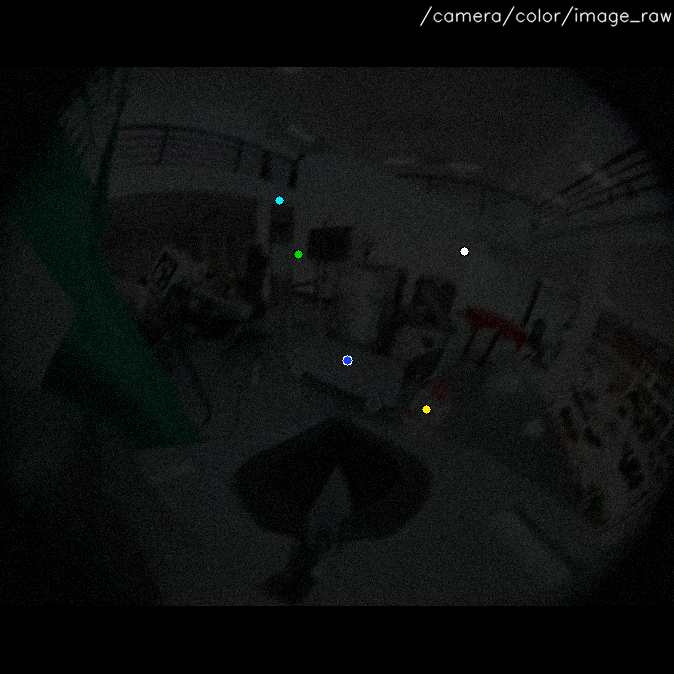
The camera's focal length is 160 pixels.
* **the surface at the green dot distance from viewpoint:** 381 cm
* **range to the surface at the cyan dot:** 290 cm
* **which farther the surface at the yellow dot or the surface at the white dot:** the surface at the white dot
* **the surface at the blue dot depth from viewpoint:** 152 cm
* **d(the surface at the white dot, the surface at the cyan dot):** 392 cm
